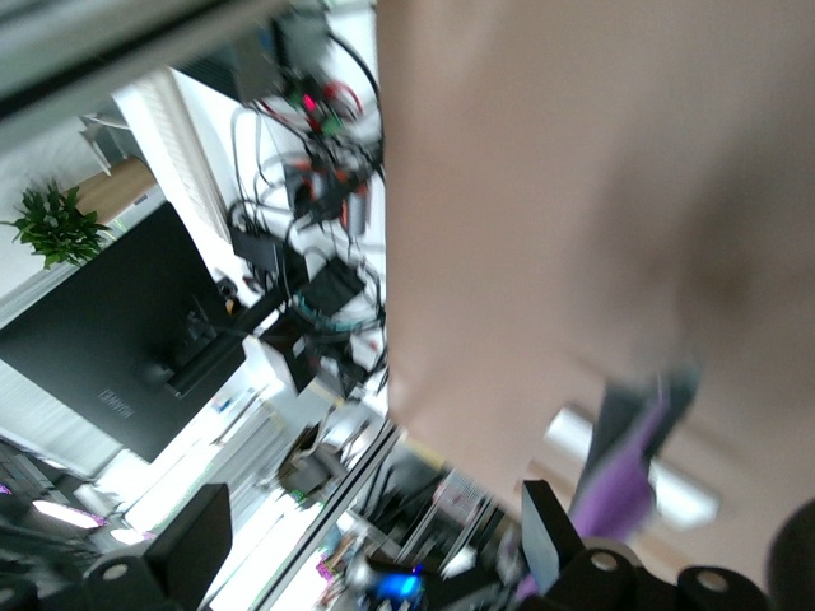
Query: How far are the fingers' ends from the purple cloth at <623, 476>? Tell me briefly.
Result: Measured from the fingertips, the purple cloth at <623, 476> is 0.247m away.
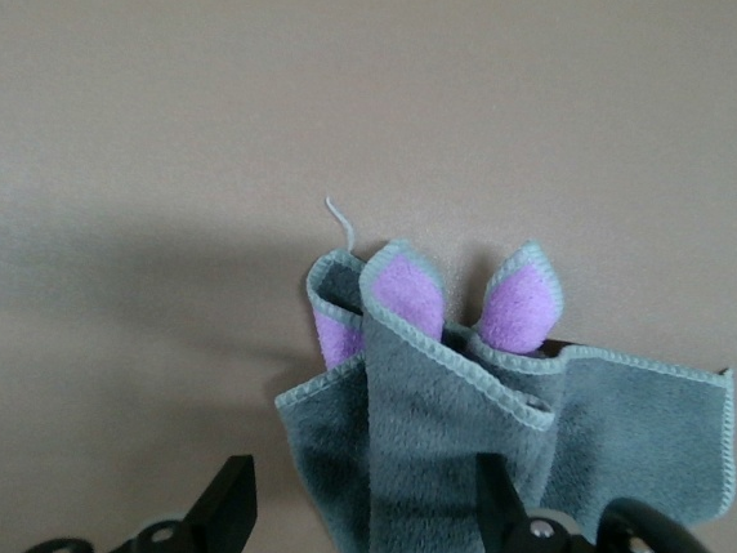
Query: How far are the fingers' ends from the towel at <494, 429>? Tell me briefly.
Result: Measured from the fingertips, the towel at <494, 429> is 0.047m away.
